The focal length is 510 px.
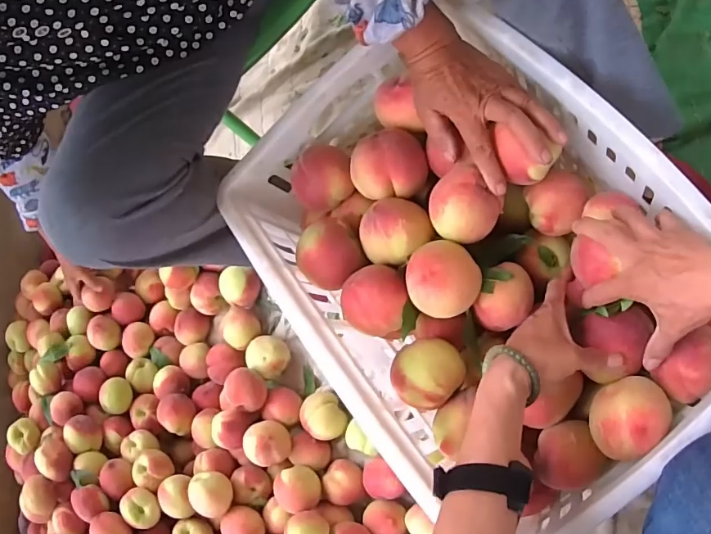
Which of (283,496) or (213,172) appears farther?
(283,496)

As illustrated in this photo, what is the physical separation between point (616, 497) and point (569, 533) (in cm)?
5.1

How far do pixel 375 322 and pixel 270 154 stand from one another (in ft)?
0.74

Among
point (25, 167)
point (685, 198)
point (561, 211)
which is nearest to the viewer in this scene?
point (685, 198)

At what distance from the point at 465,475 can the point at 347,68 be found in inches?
16.21

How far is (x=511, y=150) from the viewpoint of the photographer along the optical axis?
449 mm

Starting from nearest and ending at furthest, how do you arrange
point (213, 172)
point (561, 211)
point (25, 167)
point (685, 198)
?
point (685, 198)
point (561, 211)
point (213, 172)
point (25, 167)

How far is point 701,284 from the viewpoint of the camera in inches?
11.54

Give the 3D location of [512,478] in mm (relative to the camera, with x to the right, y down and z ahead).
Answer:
(106, 145, 310)

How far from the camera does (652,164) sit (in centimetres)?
37.2

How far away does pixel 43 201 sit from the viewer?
1.325ft

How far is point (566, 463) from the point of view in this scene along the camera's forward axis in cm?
40.5

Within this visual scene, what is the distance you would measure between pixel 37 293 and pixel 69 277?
18.1 centimetres

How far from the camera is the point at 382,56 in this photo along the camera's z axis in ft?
1.70

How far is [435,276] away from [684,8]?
0.68 m

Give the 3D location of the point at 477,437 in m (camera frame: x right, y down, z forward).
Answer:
(0.086, 0.122, 0.337)

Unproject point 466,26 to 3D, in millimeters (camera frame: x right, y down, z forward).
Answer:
(113, -258, 486)

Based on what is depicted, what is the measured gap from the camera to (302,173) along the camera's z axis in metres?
0.56

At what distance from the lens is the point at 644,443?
348mm

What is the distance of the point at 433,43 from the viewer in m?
0.44

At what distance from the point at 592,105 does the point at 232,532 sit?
0.72 m

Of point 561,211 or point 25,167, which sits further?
point 25,167
